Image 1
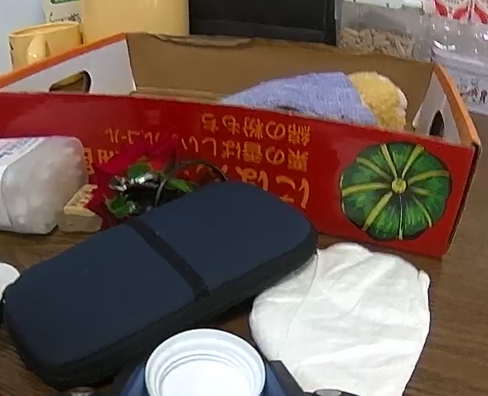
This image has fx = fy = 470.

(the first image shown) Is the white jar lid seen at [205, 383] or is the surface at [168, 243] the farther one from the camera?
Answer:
the surface at [168, 243]
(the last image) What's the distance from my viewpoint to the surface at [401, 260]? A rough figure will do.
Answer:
23 centimetres
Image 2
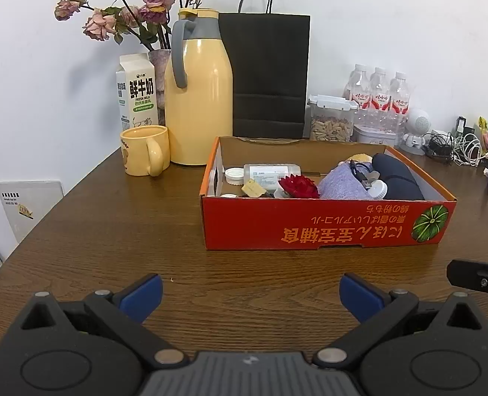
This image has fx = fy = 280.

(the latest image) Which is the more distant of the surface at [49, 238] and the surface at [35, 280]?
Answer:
the surface at [49, 238]
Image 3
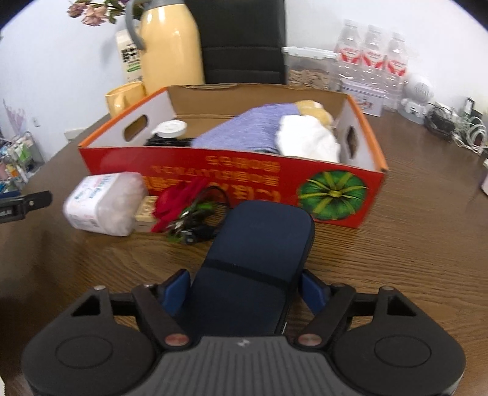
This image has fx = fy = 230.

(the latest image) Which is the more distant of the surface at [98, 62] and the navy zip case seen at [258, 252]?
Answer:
the surface at [98, 62]
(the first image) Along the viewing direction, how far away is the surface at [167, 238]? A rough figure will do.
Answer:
20 centimetres
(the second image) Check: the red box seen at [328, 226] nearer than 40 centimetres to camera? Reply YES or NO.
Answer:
YES
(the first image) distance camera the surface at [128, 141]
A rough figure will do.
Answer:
27 centimetres
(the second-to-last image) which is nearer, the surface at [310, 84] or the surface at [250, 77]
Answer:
the surface at [250, 77]
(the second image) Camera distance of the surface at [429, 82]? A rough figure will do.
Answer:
66 centimetres
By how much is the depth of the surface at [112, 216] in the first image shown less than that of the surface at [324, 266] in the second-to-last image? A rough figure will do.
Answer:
5 centimetres
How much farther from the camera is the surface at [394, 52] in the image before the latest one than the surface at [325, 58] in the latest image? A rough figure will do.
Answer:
28 centimetres
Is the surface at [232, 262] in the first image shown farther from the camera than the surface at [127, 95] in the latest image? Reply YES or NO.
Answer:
NO
